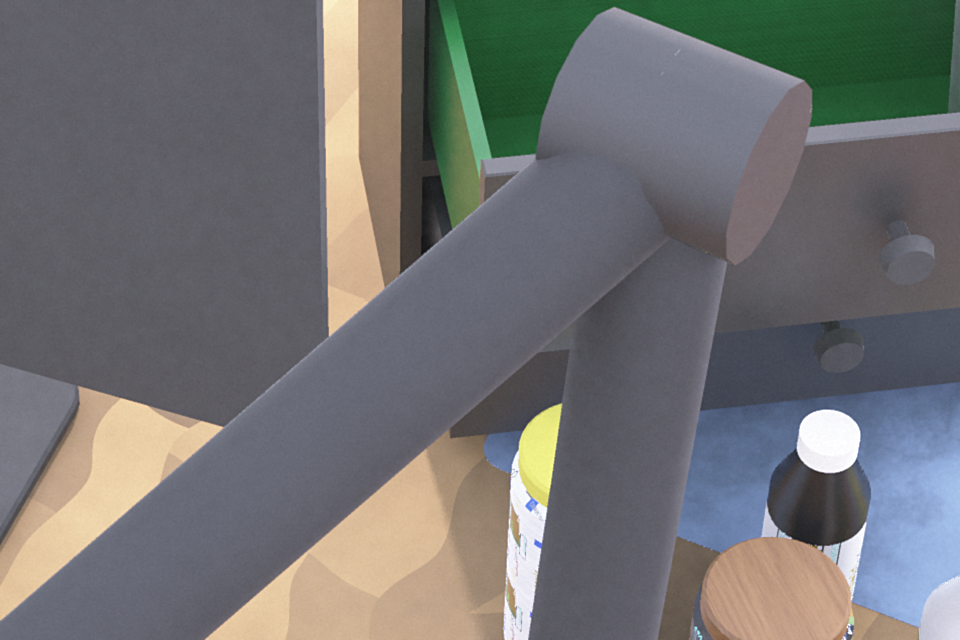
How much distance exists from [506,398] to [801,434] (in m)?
0.207

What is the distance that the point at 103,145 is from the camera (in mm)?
1428

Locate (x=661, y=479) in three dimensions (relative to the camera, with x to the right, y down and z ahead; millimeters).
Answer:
(69, 61, 1157)

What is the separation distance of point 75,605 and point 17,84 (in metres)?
0.421

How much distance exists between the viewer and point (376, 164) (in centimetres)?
174.1

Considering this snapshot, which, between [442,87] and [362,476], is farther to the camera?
[442,87]

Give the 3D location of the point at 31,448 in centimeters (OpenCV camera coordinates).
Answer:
(-24.6, 7.0, 166.6)

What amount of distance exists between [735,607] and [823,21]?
0.338 metres

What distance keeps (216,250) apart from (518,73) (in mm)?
238

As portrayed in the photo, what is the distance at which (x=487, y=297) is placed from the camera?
1.054 m

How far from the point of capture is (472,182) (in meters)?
1.487

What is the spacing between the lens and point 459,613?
160.9cm

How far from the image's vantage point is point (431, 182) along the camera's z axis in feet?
5.450

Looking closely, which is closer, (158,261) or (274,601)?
(158,261)

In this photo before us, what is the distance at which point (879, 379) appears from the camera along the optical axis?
1.698 metres

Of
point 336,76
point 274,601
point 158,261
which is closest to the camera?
point 158,261

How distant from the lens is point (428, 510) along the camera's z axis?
1.657 meters

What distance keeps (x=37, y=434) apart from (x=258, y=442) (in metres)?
0.636

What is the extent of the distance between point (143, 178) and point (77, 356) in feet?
0.492

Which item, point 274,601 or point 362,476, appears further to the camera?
point 274,601

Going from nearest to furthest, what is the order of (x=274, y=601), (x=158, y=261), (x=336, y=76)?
1. (x=158, y=261)
2. (x=274, y=601)
3. (x=336, y=76)

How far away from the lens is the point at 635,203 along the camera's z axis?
1.054 metres

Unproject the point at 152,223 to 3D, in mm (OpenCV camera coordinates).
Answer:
(-157, -46, 1456)
